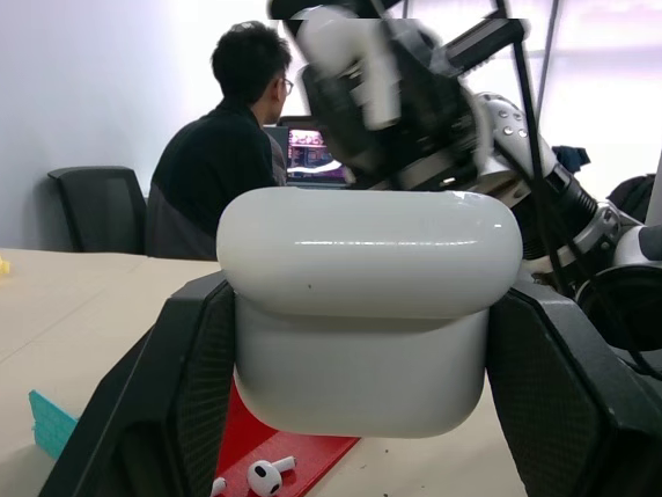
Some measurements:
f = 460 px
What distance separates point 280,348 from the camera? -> about 0.084 m
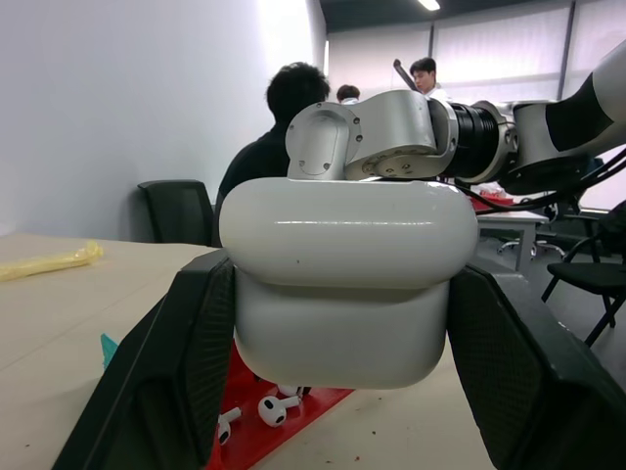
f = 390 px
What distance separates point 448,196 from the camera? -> about 0.080 m
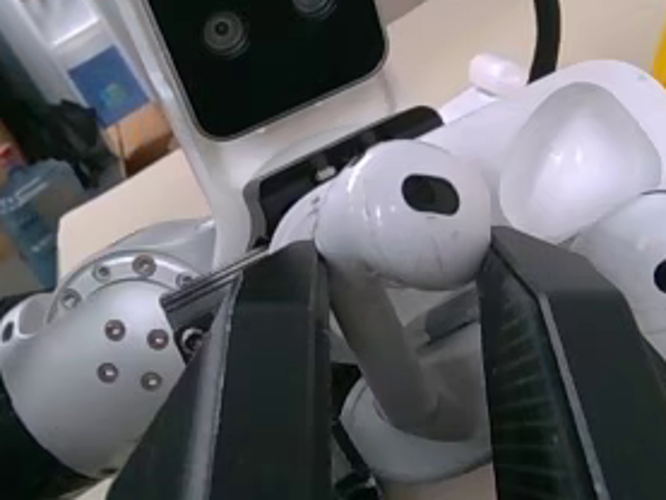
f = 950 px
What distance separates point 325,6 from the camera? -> about 0.186 m
